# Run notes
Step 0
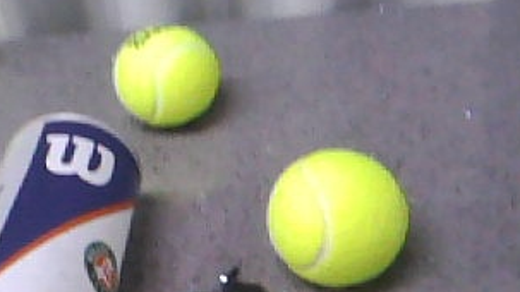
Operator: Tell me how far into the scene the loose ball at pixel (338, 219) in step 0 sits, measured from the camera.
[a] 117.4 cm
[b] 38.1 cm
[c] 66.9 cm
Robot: [b] 38.1 cm
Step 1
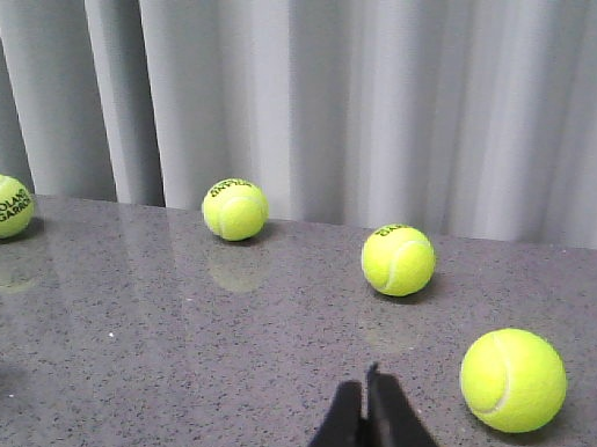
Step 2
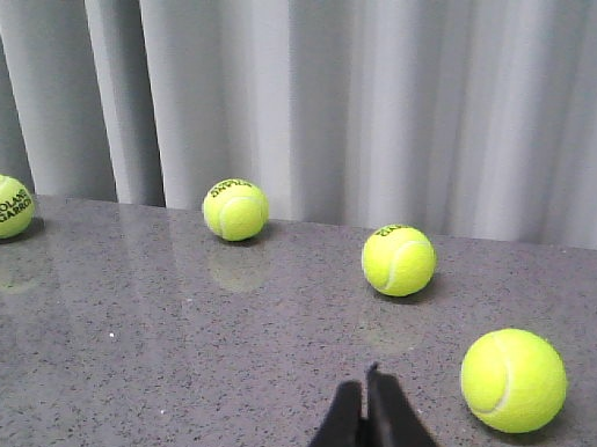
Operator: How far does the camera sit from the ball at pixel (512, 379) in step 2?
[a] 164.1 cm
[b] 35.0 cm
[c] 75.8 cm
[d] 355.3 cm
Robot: [b] 35.0 cm
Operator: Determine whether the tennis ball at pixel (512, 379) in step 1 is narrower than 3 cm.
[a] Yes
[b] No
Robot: [b] No
